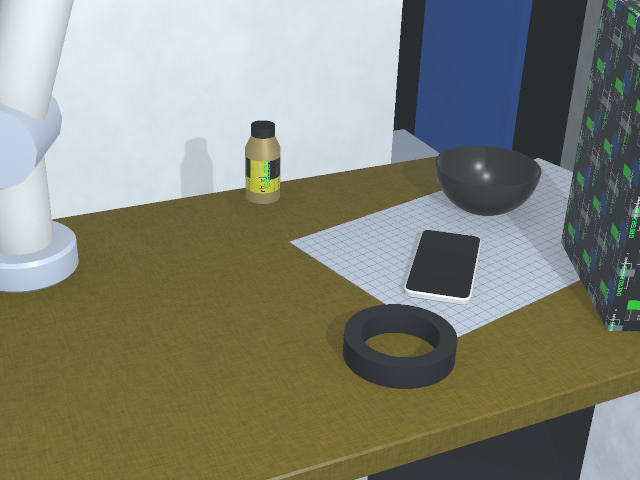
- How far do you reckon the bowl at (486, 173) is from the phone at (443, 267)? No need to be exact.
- Straight line: 24 centimetres.
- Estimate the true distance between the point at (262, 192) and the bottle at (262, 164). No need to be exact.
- Estimated: 4 centimetres.
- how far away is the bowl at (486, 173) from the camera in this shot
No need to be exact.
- The camera is 123 centimetres from the bowl at (486, 173).
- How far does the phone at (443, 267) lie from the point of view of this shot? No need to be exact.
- Somewhere near 104 centimetres.
